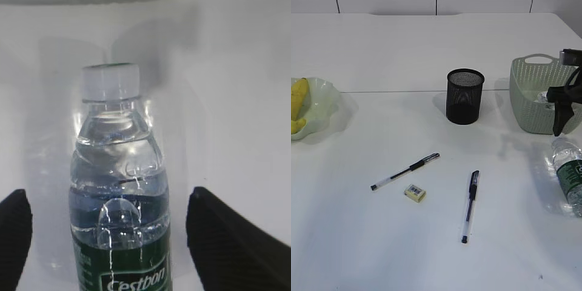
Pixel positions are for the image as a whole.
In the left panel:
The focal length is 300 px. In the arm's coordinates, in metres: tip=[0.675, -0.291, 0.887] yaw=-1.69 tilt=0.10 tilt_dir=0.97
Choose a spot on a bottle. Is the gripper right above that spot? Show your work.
Bottle: pixel (121, 200)
Where the gripper would land: (111, 159)
Offset right in the picture ≈ 0.006 m
Offset up in the picture ≈ -0.021 m
Picture right, in the arm's axes = (cos(yaw), sin(yaw)) = (cos(-1.69), sin(-1.69)) = (-0.119, -0.993)
Picture up, in the arm's axes = (-sin(yaw), cos(yaw)) = (0.993, -0.119)
Move = offset right × picture right + offset up × picture up = 0.006 × (-0.119, -0.993) + (-0.021) × (0.993, -0.119) = (-0.022, -0.003) m
New position = tip + move = (0.675, -0.291) + (-0.022, -0.003) = (0.653, -0.294) m
Distance to move = √((-0.022)² + (-0.003)²) = 0.022 m
Lined up (within 0.02 m)? 0.022 ≥ 0.02, so no
